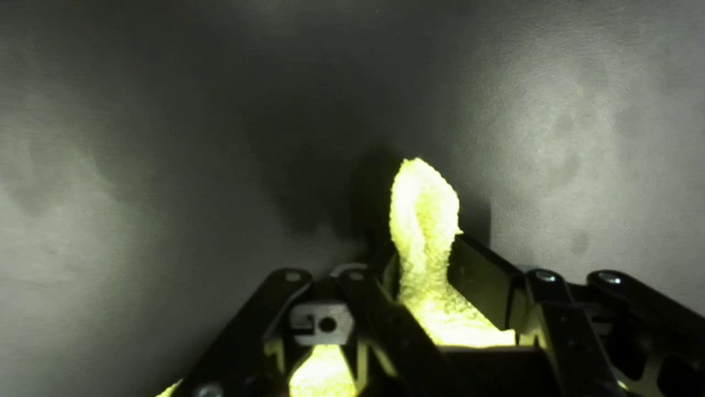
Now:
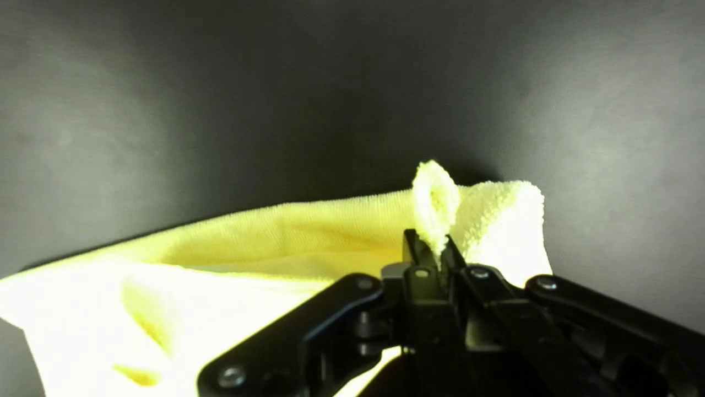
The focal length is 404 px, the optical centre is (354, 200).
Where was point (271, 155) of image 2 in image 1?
hidden
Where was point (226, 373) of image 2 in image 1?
on the gripper
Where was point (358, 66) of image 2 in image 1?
[349, 227]
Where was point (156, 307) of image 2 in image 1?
out of view
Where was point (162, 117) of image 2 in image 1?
[69, 310]
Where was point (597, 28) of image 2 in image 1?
[661, 164]
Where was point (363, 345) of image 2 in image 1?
on the gripper
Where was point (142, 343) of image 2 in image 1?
out of view
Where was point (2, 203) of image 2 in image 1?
out of view
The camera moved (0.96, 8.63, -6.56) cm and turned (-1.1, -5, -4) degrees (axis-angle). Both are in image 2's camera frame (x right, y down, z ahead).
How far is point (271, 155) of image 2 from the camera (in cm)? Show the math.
Match in image 1: hidden, so can't triangulate
Depth by eye ≈ 25.0 cm
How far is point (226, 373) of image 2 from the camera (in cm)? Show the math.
Match in image 1: it moves with the camera, so can't triangulate
Depth by eye ≈ 8.5 cm
